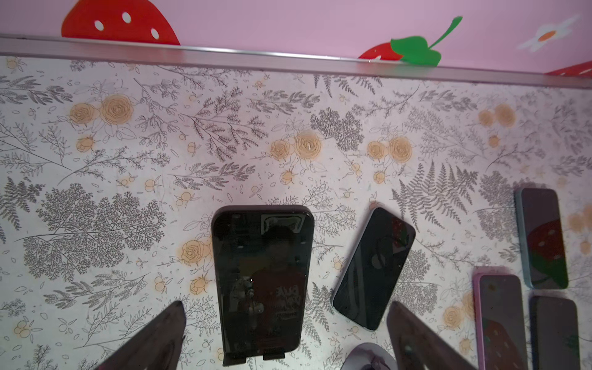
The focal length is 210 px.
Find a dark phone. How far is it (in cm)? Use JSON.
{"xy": [262, 238], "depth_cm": 14.1}
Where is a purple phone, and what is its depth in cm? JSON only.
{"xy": [496, 288], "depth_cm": 29.0}
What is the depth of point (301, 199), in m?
0.283
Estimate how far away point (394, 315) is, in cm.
8.5
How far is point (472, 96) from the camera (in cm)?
34.4
